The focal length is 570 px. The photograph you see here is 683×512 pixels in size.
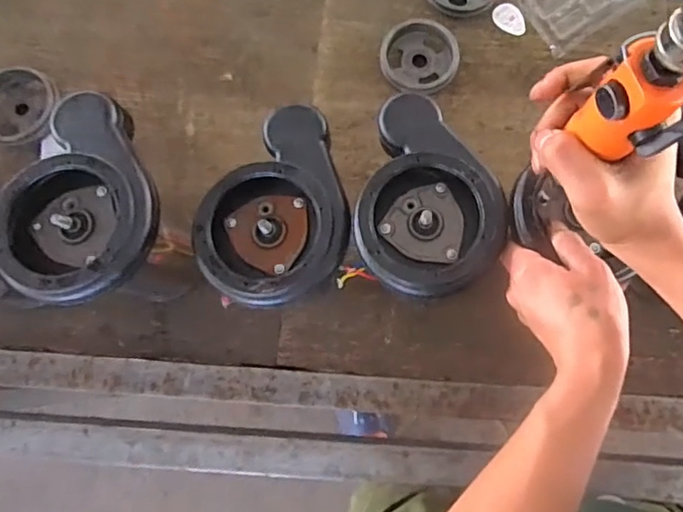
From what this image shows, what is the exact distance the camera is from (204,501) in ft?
4.545

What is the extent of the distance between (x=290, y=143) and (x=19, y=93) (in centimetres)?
40.0

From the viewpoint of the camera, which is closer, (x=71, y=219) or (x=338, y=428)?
(x=71, y=219)

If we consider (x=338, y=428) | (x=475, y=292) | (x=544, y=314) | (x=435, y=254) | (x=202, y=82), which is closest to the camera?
(x=544, y=314)

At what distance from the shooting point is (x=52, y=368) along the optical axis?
0.642 metres

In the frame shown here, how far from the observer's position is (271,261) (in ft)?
1.598

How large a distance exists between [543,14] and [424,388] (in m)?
0.452

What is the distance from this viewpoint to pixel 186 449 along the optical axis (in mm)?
618

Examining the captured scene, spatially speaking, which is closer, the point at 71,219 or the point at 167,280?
the point at 71,219

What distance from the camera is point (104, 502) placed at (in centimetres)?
139.4

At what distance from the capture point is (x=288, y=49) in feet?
2.261

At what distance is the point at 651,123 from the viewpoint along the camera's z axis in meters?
0.258

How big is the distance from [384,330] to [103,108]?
1.109ft

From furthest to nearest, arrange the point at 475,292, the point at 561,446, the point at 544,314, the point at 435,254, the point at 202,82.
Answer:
the point at 202,82
the point at 475,292
the point at 435,254
the point at 544,314
the point at 561,446

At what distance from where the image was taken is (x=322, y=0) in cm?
70.0

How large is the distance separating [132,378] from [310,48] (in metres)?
0.415

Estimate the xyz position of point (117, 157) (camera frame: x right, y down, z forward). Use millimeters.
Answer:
(-176, -81, 482)

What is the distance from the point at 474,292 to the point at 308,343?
183 millimetres

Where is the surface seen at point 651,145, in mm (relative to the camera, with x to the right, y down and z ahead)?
(156, -55, 264)

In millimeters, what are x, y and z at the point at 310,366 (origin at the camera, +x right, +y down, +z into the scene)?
(-29, 113, 623)

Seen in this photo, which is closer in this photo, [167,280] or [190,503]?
[167,280]

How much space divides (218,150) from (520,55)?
0.376 meters

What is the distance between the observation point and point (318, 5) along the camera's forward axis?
699mm
